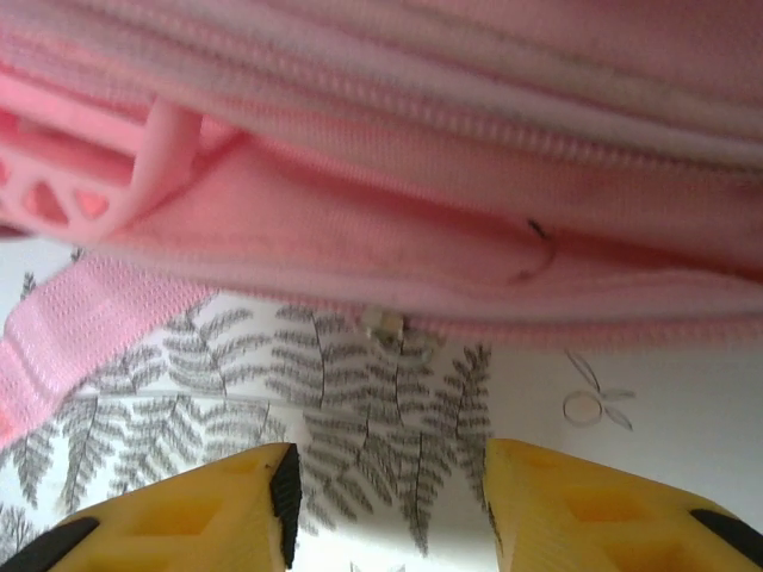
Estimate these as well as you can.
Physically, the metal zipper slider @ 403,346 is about 1.9cm in length.
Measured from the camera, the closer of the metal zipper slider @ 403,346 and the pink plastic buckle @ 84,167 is the pink plastic buckle.
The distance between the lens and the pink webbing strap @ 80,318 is 12.2cm.
